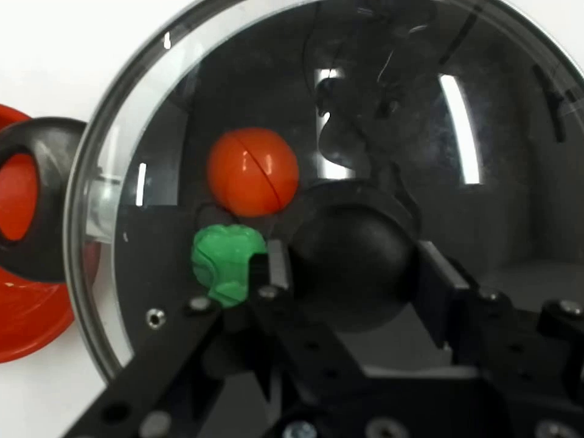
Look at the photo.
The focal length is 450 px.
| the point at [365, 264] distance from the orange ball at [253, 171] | 77 millimetres. |
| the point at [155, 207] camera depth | 212 millimetres. |
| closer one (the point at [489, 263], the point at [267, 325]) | The point at [267, 325]. |
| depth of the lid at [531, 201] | 210 millimetres. |
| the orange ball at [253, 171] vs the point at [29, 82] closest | The orange ball at [253, 171]. |
